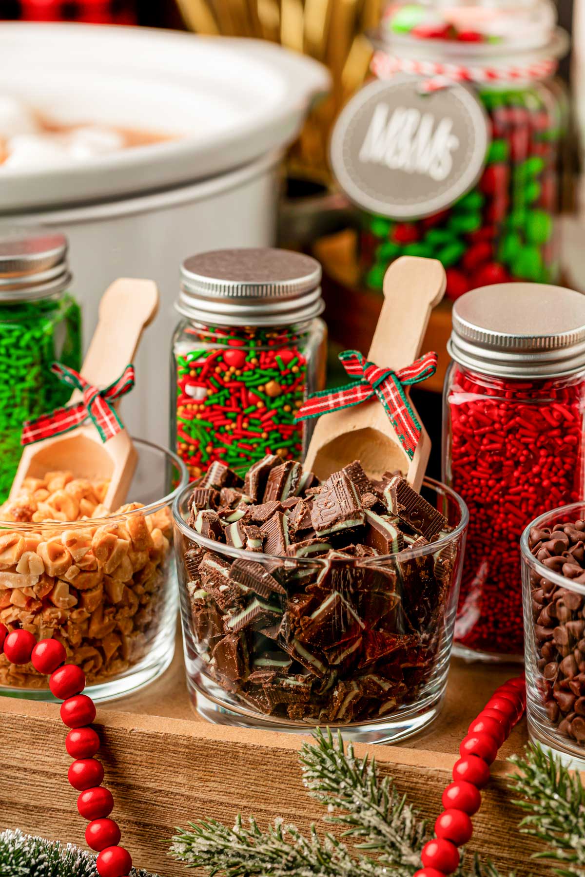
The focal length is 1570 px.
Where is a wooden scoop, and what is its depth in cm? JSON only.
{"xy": [392, 352], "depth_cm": 46.8}
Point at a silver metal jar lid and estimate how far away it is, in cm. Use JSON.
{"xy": [250, 288], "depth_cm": 46.5}
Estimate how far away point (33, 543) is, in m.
0.430
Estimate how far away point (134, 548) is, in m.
0.436
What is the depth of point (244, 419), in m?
0.474
